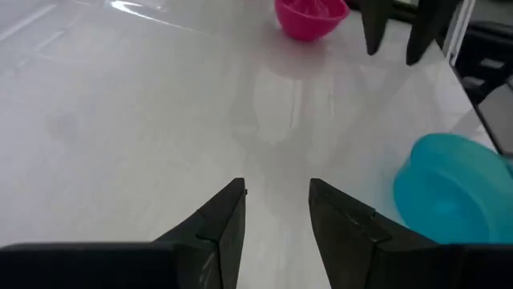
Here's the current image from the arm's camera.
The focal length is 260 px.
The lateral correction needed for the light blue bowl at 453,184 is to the right.
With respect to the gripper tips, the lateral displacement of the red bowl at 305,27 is 56 millimeters right.
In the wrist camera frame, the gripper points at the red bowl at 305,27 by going up.
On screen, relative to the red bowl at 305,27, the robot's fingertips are lower.
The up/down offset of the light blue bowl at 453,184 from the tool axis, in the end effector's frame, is 72 millimeters down.
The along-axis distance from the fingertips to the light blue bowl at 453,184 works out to 143 millimeters.
